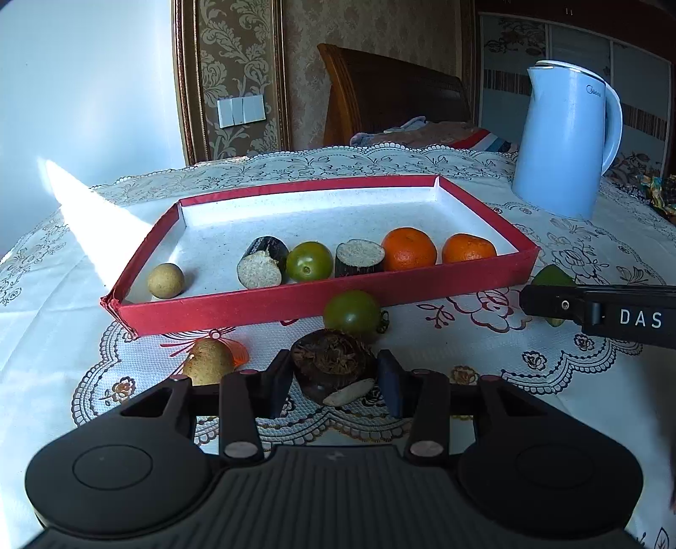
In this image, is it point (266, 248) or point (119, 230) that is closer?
point (266, 248)

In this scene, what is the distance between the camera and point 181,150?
76.4 centimetres

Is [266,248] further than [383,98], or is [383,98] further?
[383,98]

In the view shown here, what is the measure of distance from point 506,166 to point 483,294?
0.50 meters

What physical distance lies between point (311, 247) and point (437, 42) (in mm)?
2450

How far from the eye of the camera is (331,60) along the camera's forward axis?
1036 mm

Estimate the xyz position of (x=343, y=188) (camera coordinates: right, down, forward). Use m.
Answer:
(0.010, -0.105, 0.349)

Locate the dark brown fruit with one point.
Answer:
(333,365)

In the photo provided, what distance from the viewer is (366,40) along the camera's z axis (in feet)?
3.99

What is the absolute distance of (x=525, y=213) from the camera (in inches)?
14.12

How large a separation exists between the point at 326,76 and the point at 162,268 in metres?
1.26

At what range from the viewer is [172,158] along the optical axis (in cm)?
77.4

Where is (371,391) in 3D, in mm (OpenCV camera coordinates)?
(20, 58, 160)

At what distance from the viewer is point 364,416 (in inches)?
5.81

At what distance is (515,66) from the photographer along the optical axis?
2405 mm

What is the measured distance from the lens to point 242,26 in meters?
0.71

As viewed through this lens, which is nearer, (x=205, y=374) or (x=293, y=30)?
(x=205, y=374)

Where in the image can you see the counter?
(485, 368)

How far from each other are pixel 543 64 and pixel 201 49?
2.752 ft
